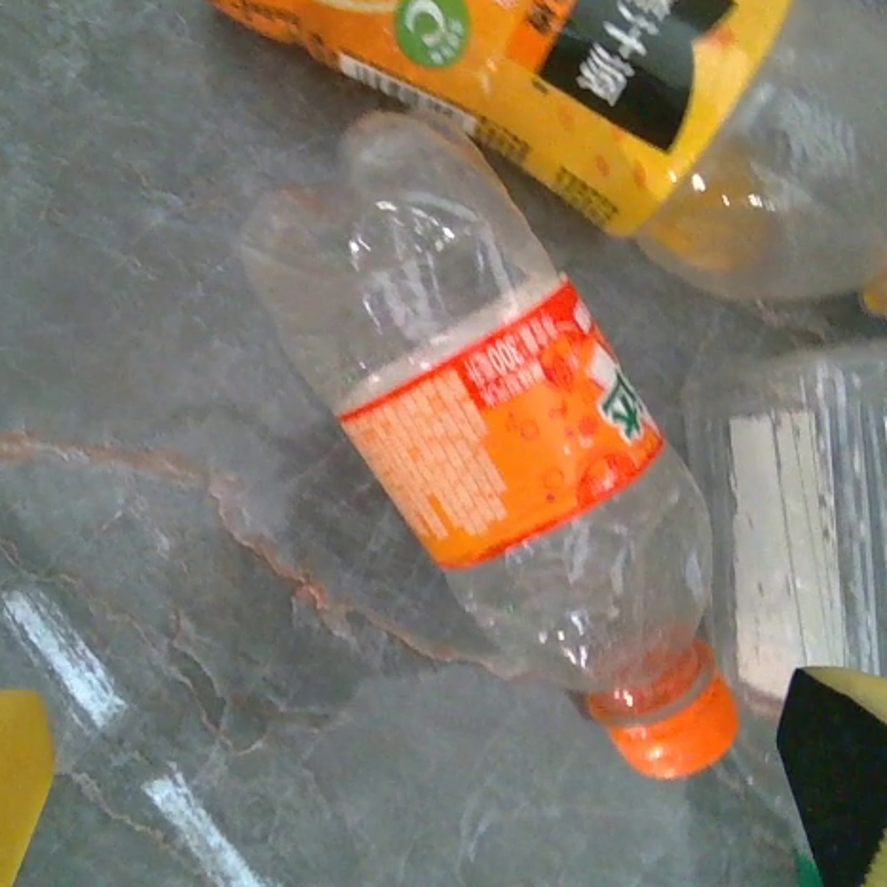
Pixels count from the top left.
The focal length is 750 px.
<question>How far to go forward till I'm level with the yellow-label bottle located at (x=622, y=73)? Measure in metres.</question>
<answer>0.092m.</answer>
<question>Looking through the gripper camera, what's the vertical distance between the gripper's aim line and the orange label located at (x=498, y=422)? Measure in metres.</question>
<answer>0.012m up.</answer>
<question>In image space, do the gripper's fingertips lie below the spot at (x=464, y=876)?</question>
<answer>No.</answer>
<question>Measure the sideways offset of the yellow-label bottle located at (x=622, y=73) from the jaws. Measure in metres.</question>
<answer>0.040m to the right.</answer>
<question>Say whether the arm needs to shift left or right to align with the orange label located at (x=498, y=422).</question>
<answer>Right.</answer>
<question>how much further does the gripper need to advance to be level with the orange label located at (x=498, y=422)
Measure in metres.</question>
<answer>0.059m.</answer>
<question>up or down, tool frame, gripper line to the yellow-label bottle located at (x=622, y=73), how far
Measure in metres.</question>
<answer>0.072m up.</answer>
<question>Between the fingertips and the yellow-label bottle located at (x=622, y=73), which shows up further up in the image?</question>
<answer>The yellow-label bottle located at (x=622, y=73).</answer>
